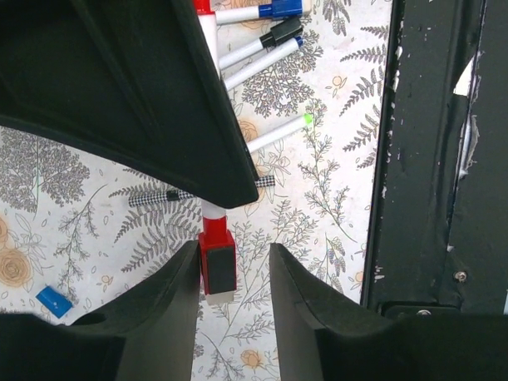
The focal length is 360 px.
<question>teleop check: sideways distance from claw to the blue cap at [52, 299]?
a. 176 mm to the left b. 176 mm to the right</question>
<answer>a</answer>
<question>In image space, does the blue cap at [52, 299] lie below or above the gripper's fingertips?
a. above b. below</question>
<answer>b</answer>
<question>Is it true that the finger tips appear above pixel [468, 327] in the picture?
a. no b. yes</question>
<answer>b</answer>
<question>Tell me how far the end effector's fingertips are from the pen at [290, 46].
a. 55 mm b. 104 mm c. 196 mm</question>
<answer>c</answer>
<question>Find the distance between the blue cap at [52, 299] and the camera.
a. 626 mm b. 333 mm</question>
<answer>b</answer>
